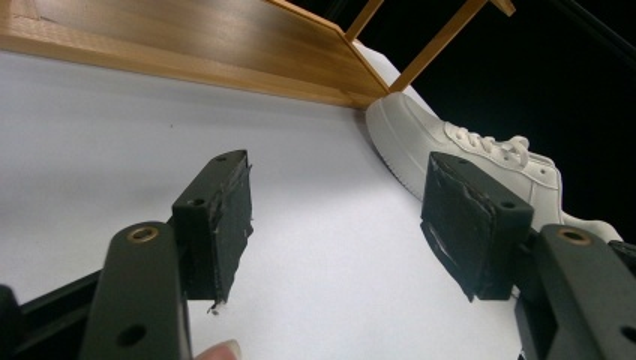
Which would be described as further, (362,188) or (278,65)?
(278,65)

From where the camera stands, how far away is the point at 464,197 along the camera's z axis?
86mm

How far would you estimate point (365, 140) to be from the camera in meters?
0.368

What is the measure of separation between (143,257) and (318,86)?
0.319 m

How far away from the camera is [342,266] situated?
21.8 centimetres

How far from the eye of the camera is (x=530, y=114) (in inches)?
43.26

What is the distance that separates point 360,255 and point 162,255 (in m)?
0.186

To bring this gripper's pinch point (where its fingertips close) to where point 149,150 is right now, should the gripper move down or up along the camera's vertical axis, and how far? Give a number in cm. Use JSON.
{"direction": "up", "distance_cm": 2.4}

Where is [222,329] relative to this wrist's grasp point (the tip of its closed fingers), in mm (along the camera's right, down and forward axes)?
(-53, 60, 33)

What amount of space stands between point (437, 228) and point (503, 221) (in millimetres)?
29

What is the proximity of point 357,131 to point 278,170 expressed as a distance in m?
0.155

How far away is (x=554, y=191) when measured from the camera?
0.995 feet

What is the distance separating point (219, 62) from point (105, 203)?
171 millimetres

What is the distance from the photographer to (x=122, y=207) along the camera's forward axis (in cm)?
15.4

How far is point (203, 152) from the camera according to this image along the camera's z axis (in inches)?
8.18

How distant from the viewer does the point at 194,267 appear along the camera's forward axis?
79mm

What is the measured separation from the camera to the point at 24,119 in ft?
0.500

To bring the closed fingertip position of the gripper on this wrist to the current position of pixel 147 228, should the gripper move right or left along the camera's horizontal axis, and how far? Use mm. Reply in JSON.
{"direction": "left", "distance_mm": 48}

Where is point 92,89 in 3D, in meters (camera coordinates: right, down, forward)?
(-0.131, -0.053, 0.187)

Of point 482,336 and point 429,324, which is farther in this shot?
point 482,336

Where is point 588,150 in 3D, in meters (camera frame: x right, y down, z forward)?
(0.850, -0.093, 1.014)

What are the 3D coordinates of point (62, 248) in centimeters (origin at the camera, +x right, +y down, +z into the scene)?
(-10.2, 2.7, 12.9)

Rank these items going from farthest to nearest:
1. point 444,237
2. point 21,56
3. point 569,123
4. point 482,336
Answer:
point 569,123
point 482,336
point 21,56
point 444,237

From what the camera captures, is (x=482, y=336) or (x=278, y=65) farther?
(x=278, y=65)

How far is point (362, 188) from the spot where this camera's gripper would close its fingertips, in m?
0.187

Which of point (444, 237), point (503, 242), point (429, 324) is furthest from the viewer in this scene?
point (429, 324)

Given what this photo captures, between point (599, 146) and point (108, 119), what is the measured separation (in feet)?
4.211
